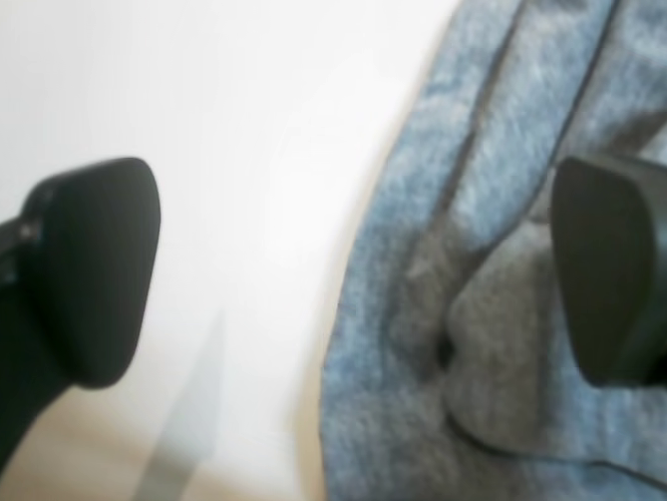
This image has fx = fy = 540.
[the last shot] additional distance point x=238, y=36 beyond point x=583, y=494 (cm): 8.4
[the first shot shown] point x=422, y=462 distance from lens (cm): 16.1
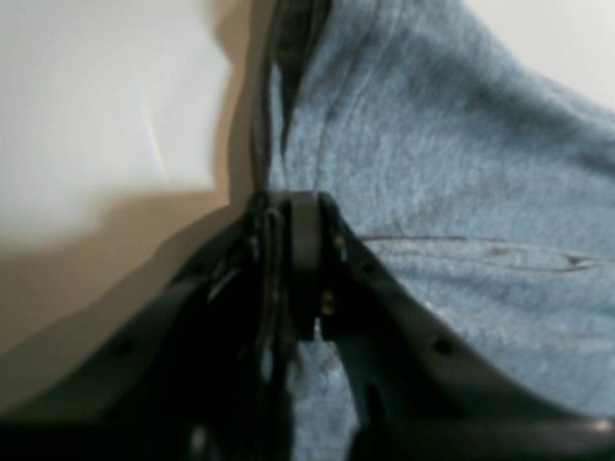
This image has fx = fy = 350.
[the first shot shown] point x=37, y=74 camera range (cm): 25.1
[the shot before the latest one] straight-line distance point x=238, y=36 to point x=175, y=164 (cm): 6.2
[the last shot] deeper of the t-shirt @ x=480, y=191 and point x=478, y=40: t-shirt @ x=480, y=191
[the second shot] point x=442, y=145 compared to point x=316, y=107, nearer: point x=316, y=107
